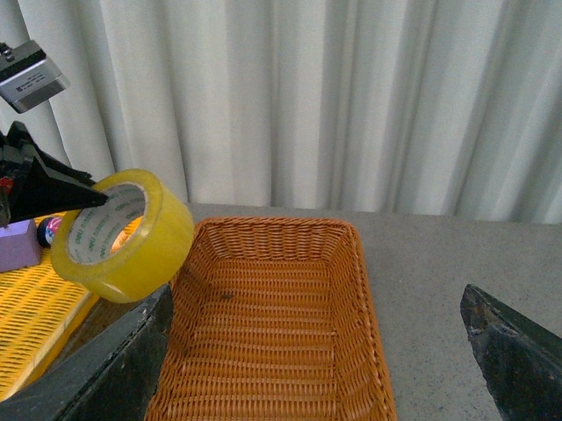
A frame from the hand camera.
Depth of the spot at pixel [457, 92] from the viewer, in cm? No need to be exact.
I'd say 57 cm.
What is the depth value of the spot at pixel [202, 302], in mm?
Approximately 455 mm.
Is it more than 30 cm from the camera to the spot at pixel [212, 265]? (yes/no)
yes
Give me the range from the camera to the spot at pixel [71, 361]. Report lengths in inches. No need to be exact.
I'd say 3 in.
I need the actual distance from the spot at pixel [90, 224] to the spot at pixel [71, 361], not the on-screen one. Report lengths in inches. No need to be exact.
Best guess: 11 in.
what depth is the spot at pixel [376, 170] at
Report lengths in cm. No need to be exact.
Approximately 65 cm.
